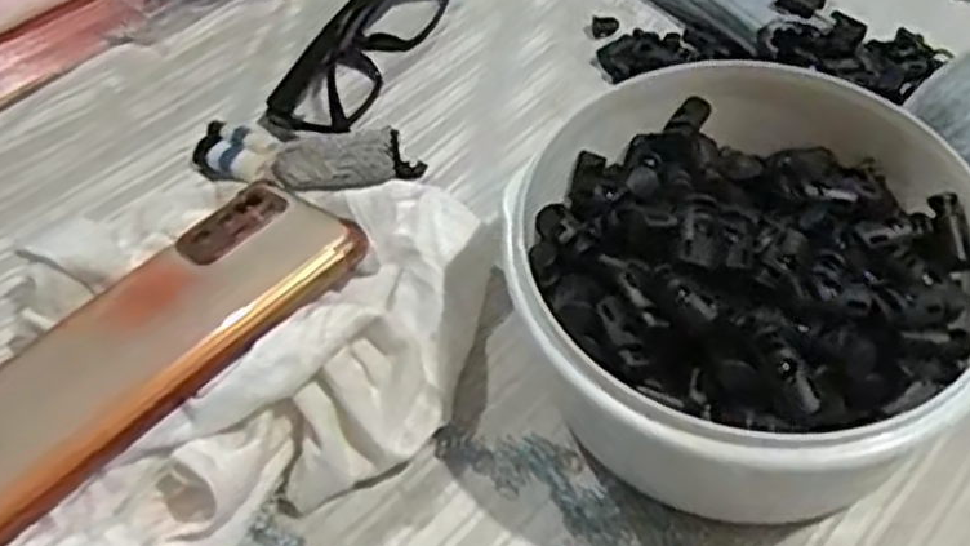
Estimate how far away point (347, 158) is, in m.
0.42
